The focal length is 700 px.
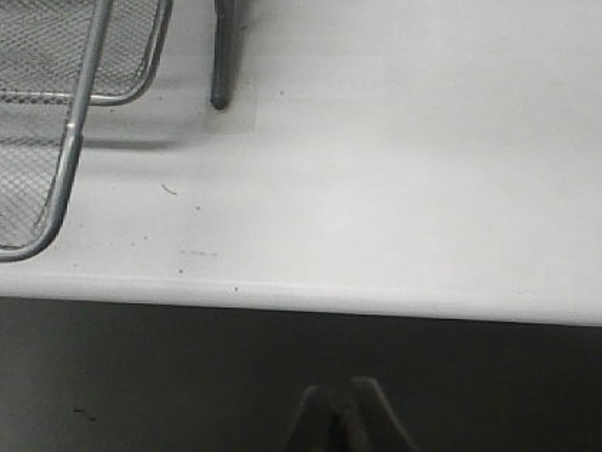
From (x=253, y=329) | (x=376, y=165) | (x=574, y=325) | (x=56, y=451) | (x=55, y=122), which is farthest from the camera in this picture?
(x=56, y=451)

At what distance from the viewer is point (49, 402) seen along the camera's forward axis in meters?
1.126

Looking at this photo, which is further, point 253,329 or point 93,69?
point 253,329

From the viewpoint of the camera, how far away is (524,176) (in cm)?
38.0

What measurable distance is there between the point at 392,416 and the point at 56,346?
45.02 inches

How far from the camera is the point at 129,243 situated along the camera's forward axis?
1.280 feet

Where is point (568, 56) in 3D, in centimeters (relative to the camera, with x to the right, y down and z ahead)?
(15.5, -9.8, 40.7)

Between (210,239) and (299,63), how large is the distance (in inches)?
4.78

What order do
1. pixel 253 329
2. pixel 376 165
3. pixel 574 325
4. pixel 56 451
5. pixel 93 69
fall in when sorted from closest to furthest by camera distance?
pixel 93 69 → pixel 574 325 → pixel 376 165 → pixel 253 329 → pixel 56 451

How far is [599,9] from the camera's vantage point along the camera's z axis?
41.8 cm

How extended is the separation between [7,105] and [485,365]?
0.790m

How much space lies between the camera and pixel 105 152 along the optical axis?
414 mm

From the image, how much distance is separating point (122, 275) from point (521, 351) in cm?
74.1

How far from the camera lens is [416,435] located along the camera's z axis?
100.7cm

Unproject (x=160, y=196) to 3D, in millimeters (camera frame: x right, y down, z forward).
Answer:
(-78, -16, 399)

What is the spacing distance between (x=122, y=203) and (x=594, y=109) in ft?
0.884

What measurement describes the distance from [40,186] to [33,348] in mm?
829

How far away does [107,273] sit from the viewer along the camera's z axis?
385mm

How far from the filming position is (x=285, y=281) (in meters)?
0.372

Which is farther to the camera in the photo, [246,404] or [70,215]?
[246,404]

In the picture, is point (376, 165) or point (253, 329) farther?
point (253, 329)

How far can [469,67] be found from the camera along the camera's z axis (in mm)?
411

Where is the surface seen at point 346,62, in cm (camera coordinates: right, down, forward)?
(2.7, -9.7, 42.2)
